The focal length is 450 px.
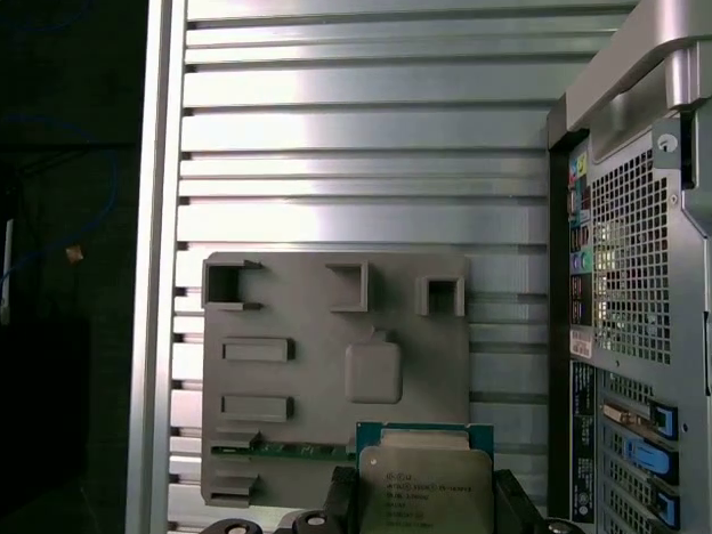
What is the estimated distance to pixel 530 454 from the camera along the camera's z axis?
35.2cm

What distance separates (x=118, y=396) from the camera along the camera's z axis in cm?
123.8

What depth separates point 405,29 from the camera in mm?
383

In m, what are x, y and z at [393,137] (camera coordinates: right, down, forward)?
(0.031, -0.108, 0.379)

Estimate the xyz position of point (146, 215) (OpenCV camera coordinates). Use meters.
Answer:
(-0.183, -0.045, 0.394)

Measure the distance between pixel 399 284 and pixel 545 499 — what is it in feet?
0.67

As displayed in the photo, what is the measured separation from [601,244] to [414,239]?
0.452ft

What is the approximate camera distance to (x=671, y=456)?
0.21 metres

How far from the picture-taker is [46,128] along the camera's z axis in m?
1.31

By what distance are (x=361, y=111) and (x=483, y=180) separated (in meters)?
0.12

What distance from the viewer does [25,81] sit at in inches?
52.41

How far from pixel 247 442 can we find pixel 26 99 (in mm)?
1467

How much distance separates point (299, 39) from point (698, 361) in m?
0.37

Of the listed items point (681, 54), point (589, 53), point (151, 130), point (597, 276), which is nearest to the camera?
point (681, 54)

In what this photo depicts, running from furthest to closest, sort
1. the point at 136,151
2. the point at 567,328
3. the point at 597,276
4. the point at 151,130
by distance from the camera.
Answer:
the point at 136,151
the point at 151,130
the point at 567,328
the point at 597,276

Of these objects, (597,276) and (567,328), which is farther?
(567,328)

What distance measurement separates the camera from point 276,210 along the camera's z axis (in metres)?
0.39

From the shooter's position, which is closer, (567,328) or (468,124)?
(567,328)

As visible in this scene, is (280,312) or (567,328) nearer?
(567,328)

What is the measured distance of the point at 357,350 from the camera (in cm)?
22.6

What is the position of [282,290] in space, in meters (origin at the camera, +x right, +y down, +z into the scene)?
(-0.061, 0.019, 0.373)

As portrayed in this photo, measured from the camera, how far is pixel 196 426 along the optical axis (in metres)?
0.38

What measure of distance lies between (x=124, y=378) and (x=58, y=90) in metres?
0.86
